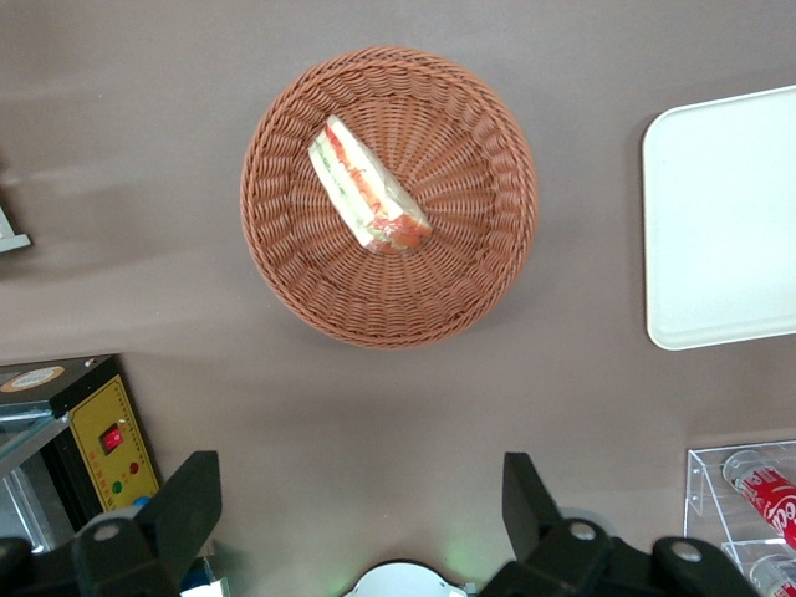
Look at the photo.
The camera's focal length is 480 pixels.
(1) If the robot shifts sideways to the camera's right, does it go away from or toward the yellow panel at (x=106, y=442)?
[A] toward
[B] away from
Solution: [B]
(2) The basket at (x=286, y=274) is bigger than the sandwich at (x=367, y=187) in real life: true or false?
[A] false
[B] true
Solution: [B]
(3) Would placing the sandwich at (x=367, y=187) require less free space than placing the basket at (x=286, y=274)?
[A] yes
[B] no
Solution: [A]
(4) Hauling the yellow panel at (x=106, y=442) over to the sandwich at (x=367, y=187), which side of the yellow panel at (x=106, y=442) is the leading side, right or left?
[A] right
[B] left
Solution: [A]
